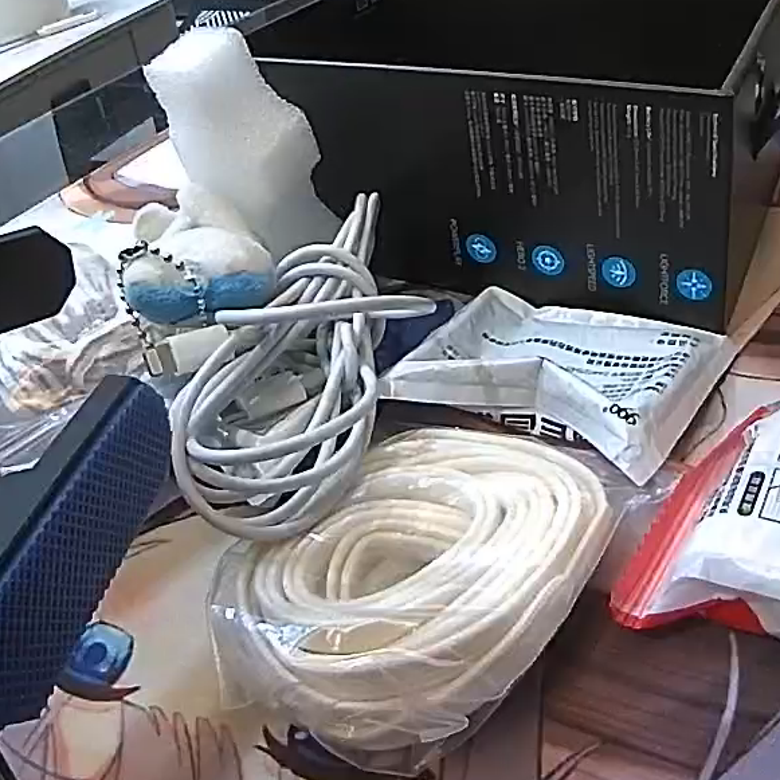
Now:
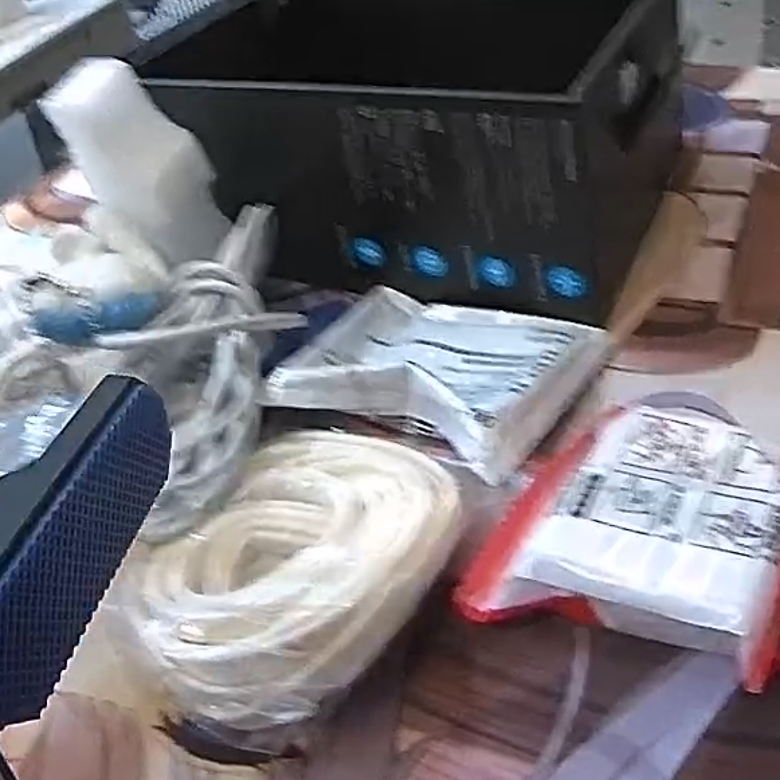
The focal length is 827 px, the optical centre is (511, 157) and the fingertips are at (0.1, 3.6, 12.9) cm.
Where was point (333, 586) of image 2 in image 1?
[486, 589]
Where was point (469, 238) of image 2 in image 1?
[593, 236]
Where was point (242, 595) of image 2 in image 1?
[377, 599]
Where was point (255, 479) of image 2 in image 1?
[374, 477]
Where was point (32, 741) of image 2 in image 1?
[108, 764]
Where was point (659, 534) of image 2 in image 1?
out of view
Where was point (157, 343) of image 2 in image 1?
[273, 323]
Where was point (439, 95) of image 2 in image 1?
[578, 84]
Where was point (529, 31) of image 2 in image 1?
[660, 28]
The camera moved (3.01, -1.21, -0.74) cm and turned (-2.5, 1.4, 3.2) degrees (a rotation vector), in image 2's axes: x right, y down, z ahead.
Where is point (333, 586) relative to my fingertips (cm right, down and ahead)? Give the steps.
Same point in image 1: (486, 589)
Lens distortion: too large to triangulate
Depth by eye ≈ 13.9 cm
Right of the camera ≈ -3.4 cm
Down from the camera ≈ 8.1 cm
Offset = (right, down, depth) - fingertips = (-3.4, 8.1, 13.9) - (0.1, 3.6, 12.9) = (-3.5, 4.5, 1.0) cm
Between the fingers? no
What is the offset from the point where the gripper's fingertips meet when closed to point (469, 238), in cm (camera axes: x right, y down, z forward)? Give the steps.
Same point in image 1: (593, 236)
Lens distortion: small
Without the rotation = (593, 236) rotated by (2.5, -1.4, -3.2) degrees = (576, 195)
Disparity in x = 576 - 469 = 107 px
Pixels from centre = 576 - 511 = 65 px
Depth = (focal length · move right - pixels from centre · move ahead) / disparity = (827 · 3.01 - 65 · (-0.74)) / 107 = (2489.27 - (-48.1)) / 107 = 2537.37 / 107 = 23.7 cm
Right of the camera = (x - centre x) · depth / focal length = (469 - 511) · 23.7 / 827 = -1.2 cm
Down from the camera = (y - centre y) · depth / focal length = (238 - 157) · 23.7 / 827 = 2.3 cm
Offset = (right, down, depth) - fingertips = (-1.2, 2.3, 23.7) - (0.1, 3.6, 12.9) = (-1.3, -1.3, 10.8) cm
Between the fingers? no
